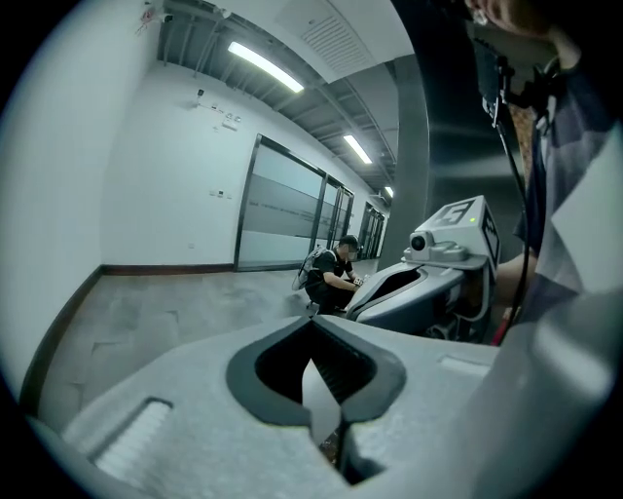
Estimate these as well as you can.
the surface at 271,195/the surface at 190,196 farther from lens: The surface at 271,195.
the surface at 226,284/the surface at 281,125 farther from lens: The surface at 281,125.
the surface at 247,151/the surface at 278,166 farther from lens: The surface at 278,166.
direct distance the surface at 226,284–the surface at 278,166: 2.4 m.
